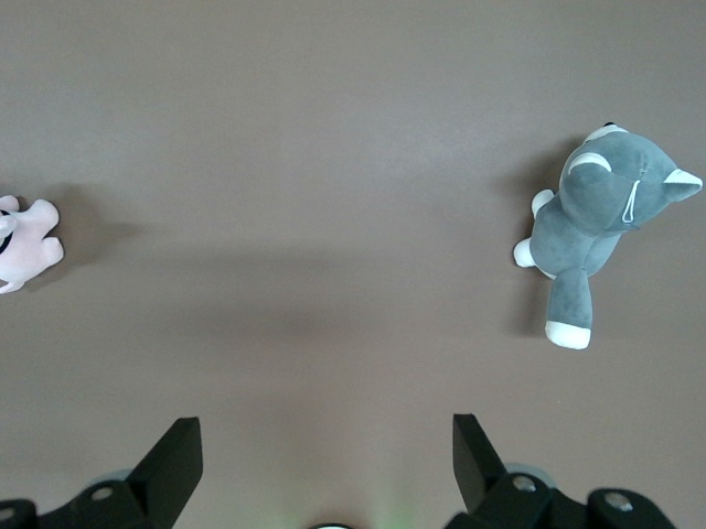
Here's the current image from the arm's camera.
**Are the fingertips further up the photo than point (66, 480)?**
yes

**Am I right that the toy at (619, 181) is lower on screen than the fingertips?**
no

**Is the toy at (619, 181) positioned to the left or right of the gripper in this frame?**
right

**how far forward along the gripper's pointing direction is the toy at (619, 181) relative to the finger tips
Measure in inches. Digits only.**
11.6

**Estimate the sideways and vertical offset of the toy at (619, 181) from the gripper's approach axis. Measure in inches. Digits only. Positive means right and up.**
11.4, 4.6

